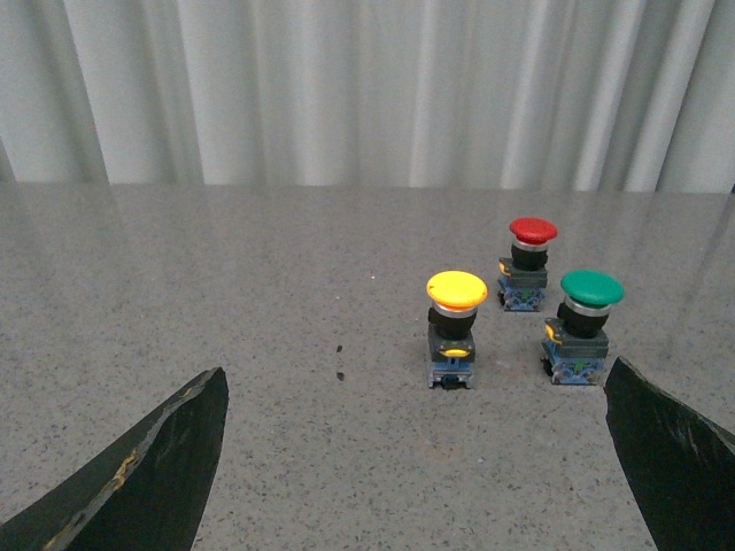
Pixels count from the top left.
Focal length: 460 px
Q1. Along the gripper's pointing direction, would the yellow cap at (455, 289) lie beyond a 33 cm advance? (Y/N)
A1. N.

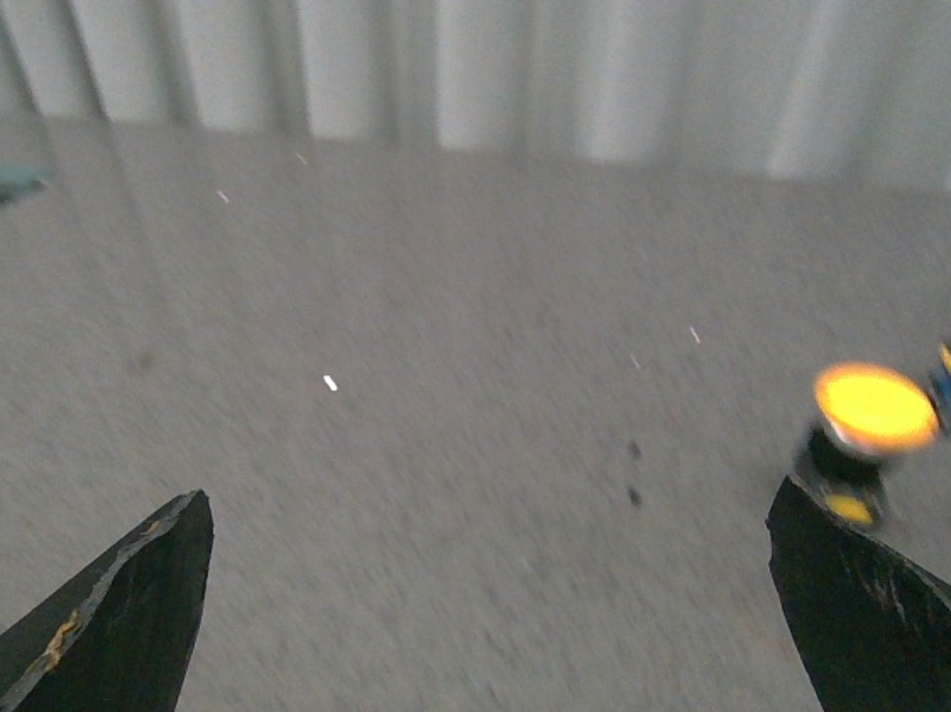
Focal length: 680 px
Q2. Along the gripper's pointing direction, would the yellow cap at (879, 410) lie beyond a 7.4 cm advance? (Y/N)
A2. Y.

